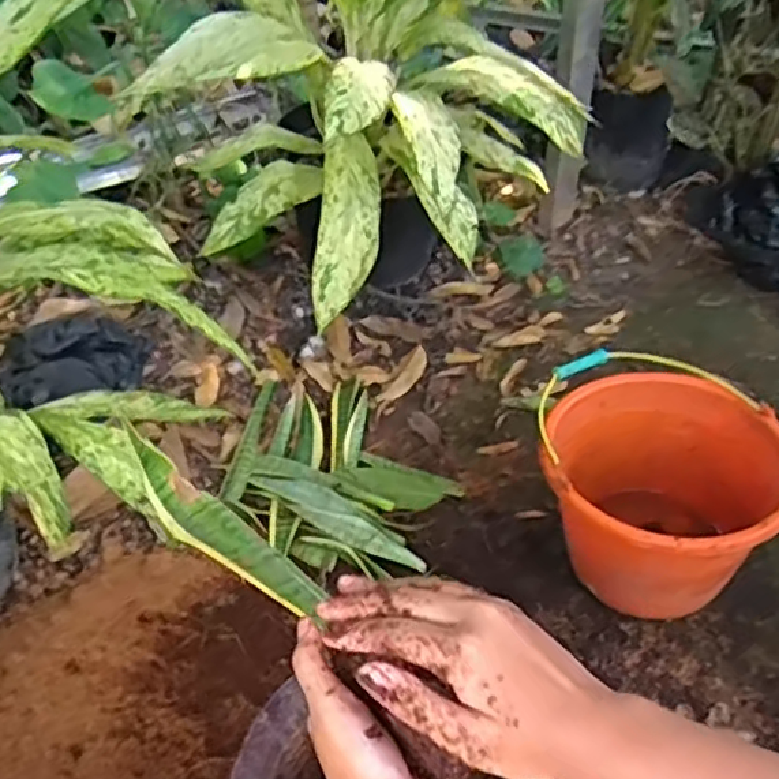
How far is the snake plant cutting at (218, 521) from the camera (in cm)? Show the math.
Edges: (127, 431), (327, 597)
True size ≈ 18.4 cm
Size in the image = √((327 − 127)² + (597 − 431)²) = 260 px
Focal length ≈ 790 px
Depth = focal length × true size / size in the image = 790 × 18.4 / 260 = 55.9 cm
